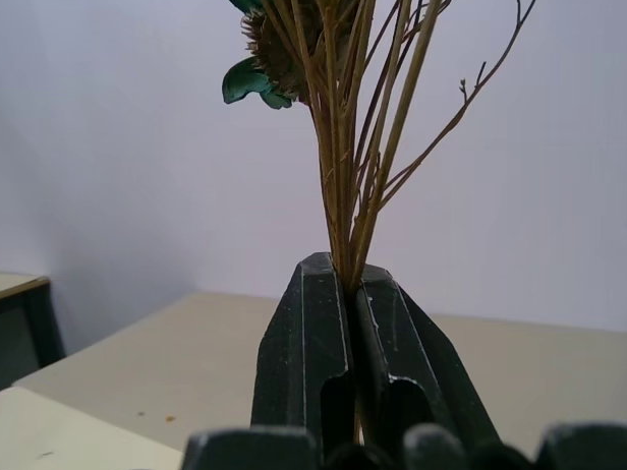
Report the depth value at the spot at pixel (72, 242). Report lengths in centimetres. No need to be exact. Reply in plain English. 101 cm, roughly.
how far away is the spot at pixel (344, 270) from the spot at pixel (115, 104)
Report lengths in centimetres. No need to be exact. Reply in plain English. Roughly 90 cm.
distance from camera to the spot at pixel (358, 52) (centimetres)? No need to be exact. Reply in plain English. It's 8 cm away.
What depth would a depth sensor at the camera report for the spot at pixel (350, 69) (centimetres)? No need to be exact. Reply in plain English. It's roughly 8 cm from the lens.
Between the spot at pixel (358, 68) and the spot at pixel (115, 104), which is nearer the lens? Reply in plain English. Looks like the spot at pixel (358, 68).
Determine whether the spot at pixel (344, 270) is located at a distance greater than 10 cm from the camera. No
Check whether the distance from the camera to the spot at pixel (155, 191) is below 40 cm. No
